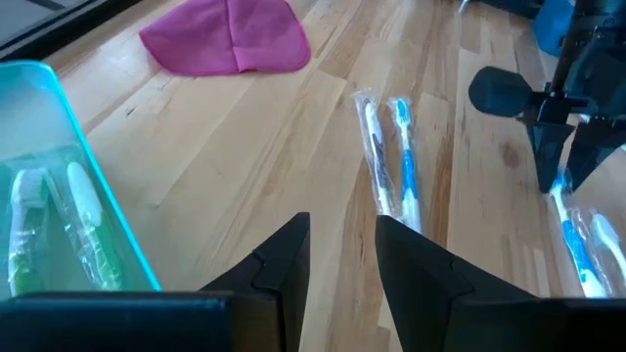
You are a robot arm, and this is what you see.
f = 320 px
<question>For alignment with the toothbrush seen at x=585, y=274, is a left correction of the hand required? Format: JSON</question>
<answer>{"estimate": false}</answer>
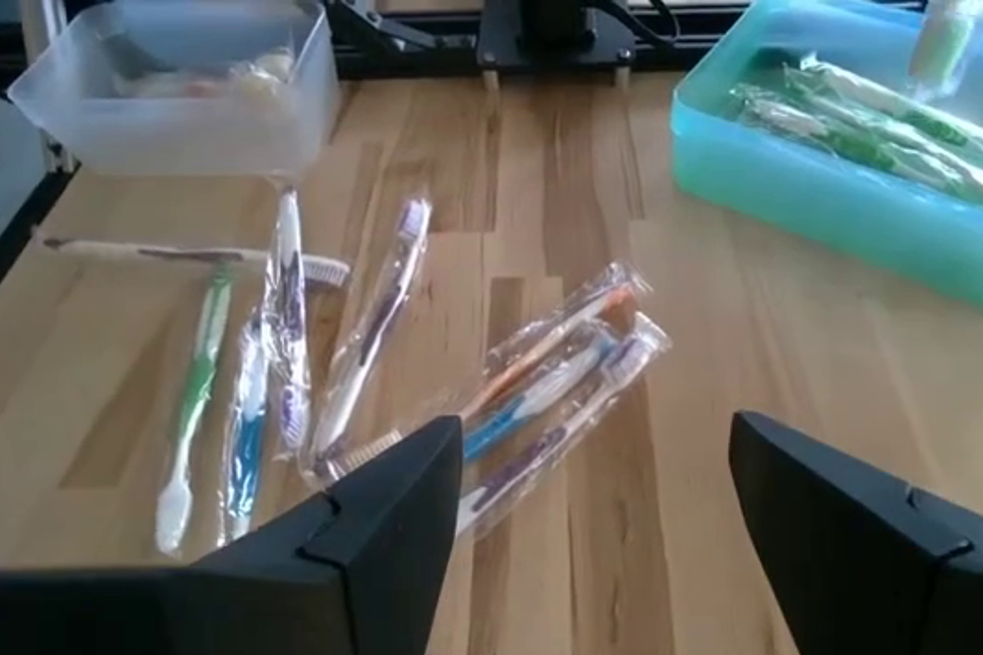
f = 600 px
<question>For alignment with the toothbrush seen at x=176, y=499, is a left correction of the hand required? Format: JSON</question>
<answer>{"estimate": true}</answer>
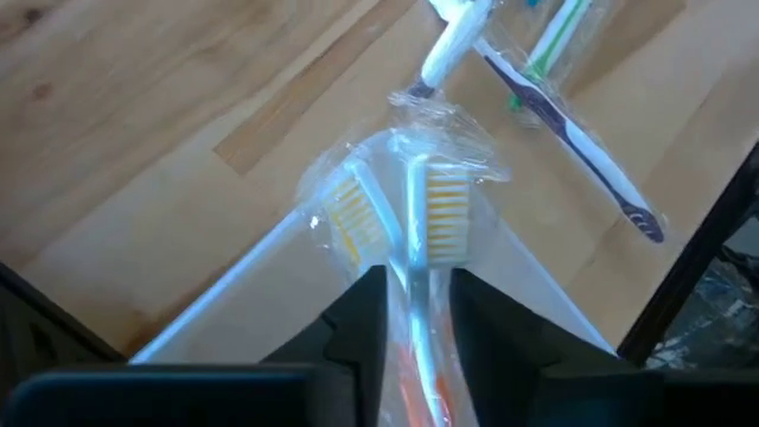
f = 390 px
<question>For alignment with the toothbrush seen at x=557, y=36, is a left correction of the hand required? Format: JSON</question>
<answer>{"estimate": false}</answer>
